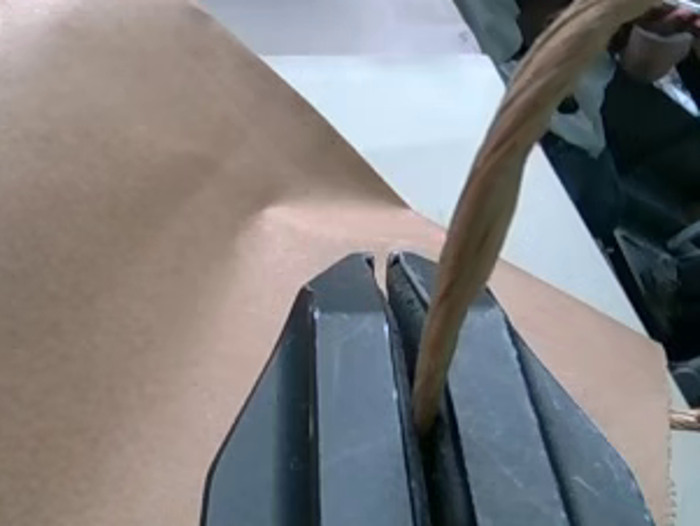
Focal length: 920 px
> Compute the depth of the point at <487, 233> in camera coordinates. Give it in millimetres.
Around 70 millimetres
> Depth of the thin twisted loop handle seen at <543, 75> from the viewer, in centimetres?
Around 6.5 centimetres
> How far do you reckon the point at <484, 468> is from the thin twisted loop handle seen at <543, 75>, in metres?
Around 0.028 metres
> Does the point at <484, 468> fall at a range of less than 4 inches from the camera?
Yes
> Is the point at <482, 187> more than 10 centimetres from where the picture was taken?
No
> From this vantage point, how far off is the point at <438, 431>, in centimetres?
Around 6.9 centimetres
